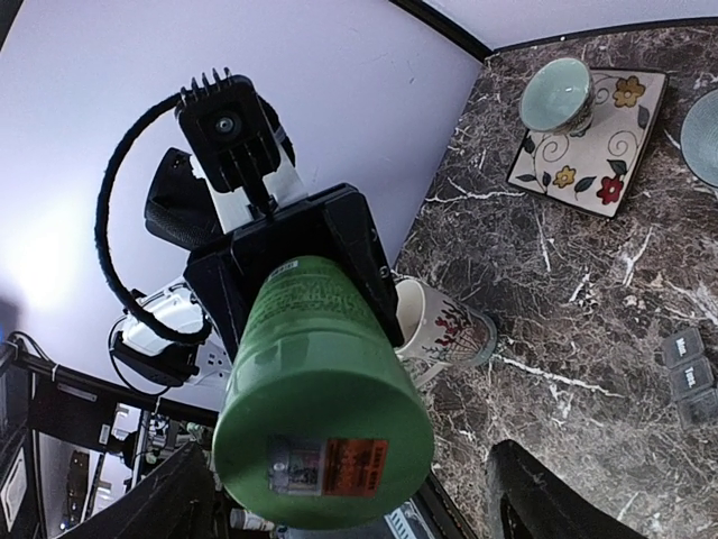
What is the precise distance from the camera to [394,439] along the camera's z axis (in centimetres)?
7.5

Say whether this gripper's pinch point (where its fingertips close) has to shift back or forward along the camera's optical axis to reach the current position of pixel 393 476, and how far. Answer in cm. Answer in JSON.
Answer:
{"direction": "back", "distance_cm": 1.7}

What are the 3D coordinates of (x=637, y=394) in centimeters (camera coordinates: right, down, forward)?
(27.8, 11.9, 28.3)

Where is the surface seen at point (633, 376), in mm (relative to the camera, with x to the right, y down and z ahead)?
(279, 104, 295)

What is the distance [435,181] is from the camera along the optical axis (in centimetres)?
74.0

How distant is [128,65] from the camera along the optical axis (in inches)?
21.77

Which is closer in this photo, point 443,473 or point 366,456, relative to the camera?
point 366,456

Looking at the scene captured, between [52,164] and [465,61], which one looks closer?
[52,164]

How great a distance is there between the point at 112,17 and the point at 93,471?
439.3 cm

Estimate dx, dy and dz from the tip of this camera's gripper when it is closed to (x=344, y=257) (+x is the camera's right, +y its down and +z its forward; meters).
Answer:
(-0.002, -0.057, 0.067)

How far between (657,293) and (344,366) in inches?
14.98

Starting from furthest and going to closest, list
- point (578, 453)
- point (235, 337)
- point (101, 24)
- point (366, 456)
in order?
point (101, 24) > point (578, 453) > point (235, 337) > point (366, 456)

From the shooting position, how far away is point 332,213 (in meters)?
0.18

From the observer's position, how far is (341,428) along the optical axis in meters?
0.07

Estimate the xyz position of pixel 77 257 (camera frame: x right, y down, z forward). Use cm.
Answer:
(-53.0, -2.5, 62.6)

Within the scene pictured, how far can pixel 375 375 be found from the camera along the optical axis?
7.2 centimetres

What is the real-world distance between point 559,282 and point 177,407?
79.8cm

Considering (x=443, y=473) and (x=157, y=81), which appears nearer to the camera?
(x=443, y=473)

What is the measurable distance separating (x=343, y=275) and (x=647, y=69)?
0.48 m

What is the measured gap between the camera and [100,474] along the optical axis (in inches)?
119.45

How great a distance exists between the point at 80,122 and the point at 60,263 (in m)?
0.28

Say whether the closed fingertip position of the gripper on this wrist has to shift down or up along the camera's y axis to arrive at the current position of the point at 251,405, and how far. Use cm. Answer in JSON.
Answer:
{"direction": "up", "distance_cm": 2.6}

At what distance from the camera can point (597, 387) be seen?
12.89 inches

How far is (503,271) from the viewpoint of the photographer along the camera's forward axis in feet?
1.67

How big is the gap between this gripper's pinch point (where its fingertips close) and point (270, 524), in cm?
91.9

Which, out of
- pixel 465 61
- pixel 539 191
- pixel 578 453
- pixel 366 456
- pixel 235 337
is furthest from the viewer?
pixel 465 61

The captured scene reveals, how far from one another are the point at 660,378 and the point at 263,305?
14.26 inches
